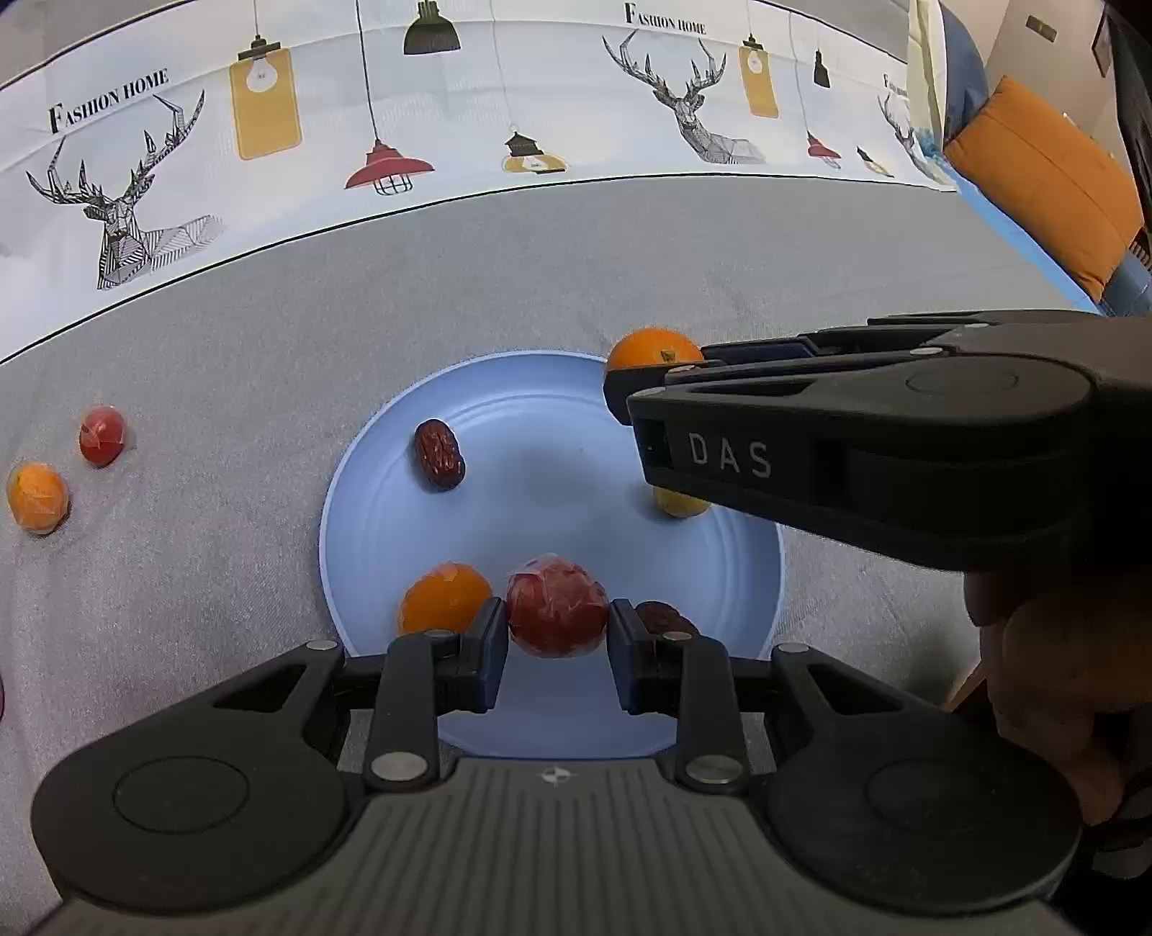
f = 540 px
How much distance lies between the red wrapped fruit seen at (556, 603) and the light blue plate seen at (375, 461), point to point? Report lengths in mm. 134 millimeters.
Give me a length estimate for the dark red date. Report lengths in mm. 35 millimeters.
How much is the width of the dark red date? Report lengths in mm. 21 millimeters.
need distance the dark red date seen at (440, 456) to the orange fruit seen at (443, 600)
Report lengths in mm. 76 millimeters.
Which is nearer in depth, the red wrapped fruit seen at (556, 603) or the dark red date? The red wrapped fruit.
